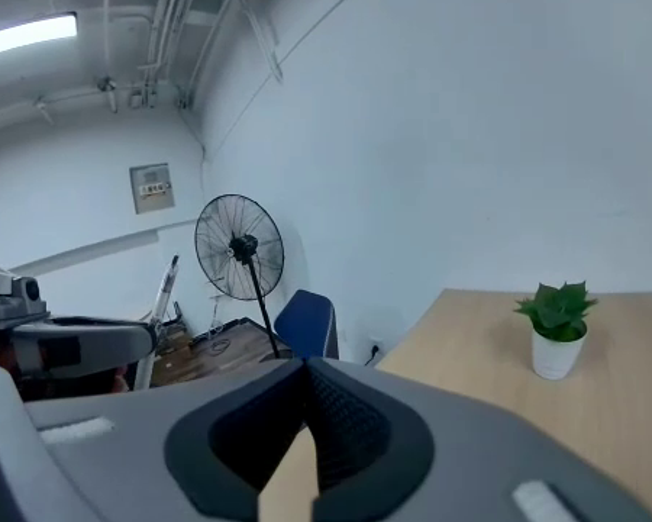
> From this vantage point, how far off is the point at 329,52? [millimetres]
847 mm.
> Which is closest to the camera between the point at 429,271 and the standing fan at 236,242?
The point at 429,271.
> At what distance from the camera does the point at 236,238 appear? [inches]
61.2 in.
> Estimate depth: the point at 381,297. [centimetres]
109.3 cm.
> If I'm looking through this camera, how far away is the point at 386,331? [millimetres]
1124 mm.
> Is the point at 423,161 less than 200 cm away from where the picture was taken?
Yes.
